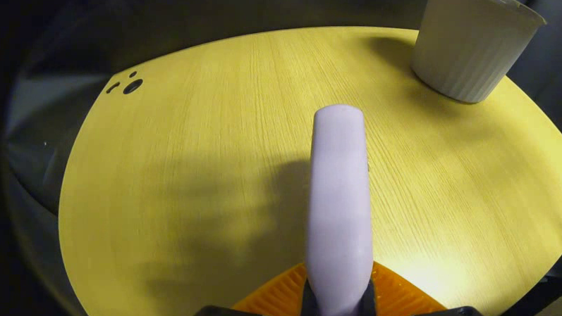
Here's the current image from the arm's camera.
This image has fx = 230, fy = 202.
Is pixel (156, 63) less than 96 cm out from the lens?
Yes.

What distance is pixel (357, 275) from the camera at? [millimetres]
Approx. 98 mm.

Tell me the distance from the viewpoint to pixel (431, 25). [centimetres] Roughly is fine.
Approx. 24 cm.

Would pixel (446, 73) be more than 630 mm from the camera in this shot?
No.

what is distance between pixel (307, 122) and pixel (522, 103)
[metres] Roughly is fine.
Approx. 0.53 m.

